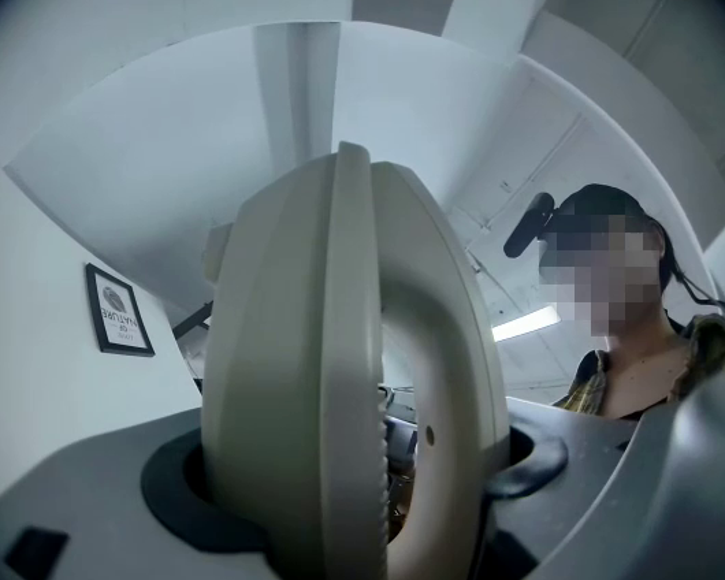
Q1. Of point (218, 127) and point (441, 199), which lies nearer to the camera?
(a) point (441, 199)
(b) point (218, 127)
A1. b

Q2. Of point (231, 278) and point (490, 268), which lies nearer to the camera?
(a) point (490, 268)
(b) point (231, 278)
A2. b

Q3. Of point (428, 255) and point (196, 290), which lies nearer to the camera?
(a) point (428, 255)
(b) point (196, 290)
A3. a

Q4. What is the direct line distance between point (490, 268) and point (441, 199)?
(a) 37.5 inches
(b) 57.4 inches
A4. a

